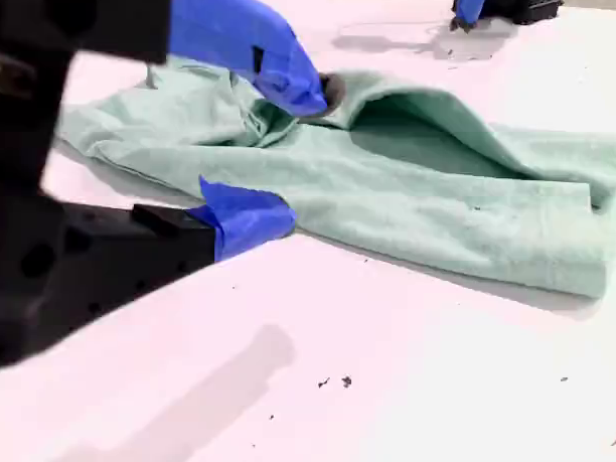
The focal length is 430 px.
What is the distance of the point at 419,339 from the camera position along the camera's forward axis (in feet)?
0.475

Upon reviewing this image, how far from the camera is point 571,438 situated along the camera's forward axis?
118 mm

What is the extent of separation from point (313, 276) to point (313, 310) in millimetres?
18

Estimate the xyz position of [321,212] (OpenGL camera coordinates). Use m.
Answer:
(0.006, 0.009, -0.185)

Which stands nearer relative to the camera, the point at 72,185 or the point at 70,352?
the point at 70,352

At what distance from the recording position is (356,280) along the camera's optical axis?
16.7 cm

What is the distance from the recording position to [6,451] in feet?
0.412

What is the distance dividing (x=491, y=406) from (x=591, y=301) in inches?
2.46

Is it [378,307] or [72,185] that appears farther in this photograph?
[72,185]

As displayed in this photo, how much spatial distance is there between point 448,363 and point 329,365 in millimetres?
38

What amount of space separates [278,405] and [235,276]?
0.193 feet

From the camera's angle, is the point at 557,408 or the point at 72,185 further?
the point at 72,185

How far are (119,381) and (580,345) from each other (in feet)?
0.480

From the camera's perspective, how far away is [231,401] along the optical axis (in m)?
0.132

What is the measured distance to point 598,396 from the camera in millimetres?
127

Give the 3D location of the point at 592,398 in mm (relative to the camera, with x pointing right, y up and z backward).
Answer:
(83, -54, -127)

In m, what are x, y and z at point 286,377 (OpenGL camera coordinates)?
(-0.006, -0.050, -0.137)

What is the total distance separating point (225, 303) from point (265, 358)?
0.097 ft

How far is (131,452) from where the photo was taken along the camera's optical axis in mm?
123

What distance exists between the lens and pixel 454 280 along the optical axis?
16.5 centimetres

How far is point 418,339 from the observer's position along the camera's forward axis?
0.475ft
